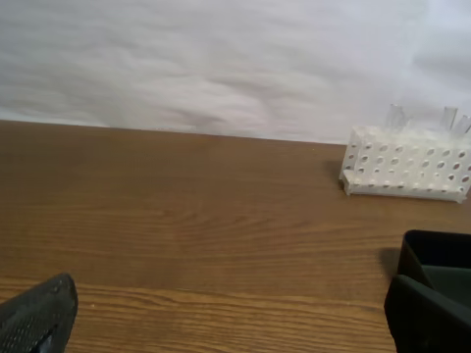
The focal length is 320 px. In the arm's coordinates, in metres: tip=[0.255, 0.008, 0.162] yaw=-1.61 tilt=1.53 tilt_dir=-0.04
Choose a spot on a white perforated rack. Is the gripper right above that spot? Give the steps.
White perforated rack: at (410, 163)
Where the gripper would land: below the picture
Offset right in the picture: about 0.243 m
Offset up in the picture: about 0.354 m
Picture right, in the arm's axes = (cos(yaw), sin(yaw)) = (cos(-1.61), sin(-1.61)) = (-0.039, -0.999)
Picture up, in the arm's axes = (-sin(yaw), cos(yaw)) = (0.999, -0.039)
Move = offset right * picture right + offset up * picture up = 0.243 * (-0.039, -0.999) + 0.354 * (0.999, -0.039) = (0.344, -0.257) m
New position = tip + move = (0.255, 0.008) + (0.344, -0.257) = (0.599, -0.249) m
Distance to move = sqrt(0.344^2 + (-0.257)^2) = 0.429 m
Lined up (within 0.02 m)? 0.429 >= 0.02, so no
